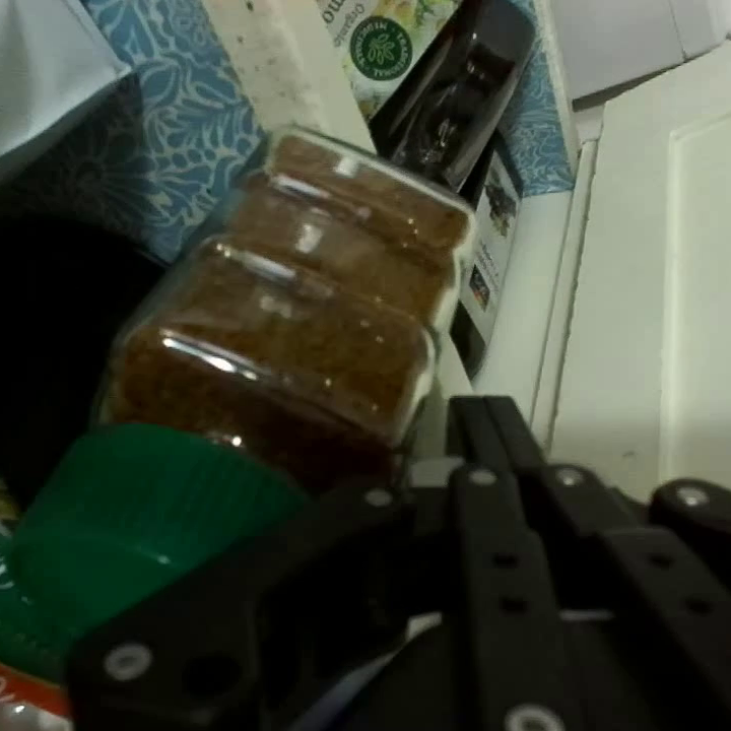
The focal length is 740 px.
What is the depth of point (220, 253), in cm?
15.0
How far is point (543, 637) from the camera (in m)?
0.082
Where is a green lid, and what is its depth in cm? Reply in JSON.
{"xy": [153, 495], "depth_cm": 12.5}
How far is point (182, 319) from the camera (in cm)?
13.9
